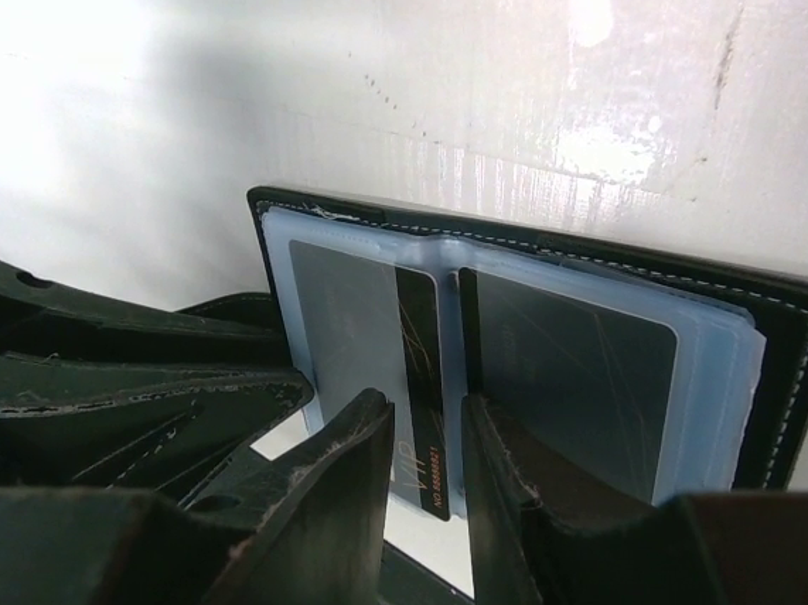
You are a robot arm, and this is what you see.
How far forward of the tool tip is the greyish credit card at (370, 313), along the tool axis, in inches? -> 0.9 inches.
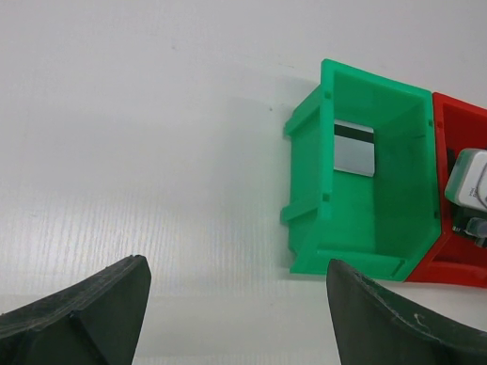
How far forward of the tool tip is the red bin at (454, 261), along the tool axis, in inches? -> 5.1 inches.
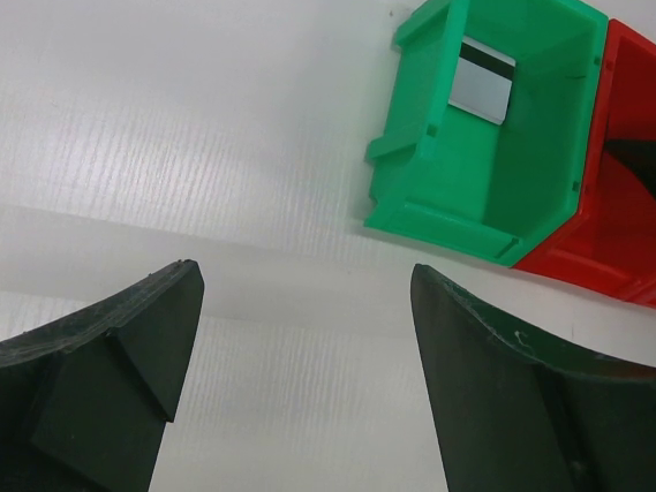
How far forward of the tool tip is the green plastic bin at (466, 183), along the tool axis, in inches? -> 6.5 inches.
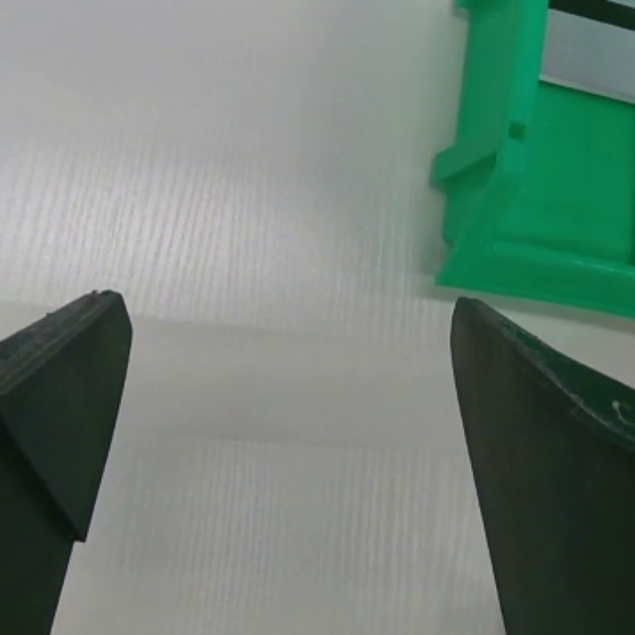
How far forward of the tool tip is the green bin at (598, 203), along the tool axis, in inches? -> 5.8 inches.
